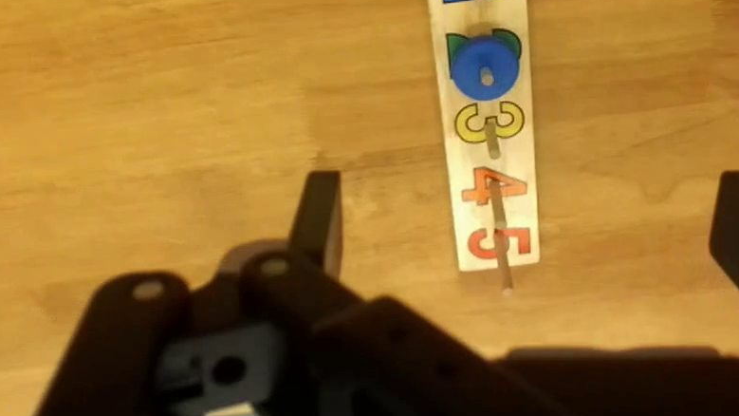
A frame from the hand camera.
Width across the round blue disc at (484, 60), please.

roughly 1.5in

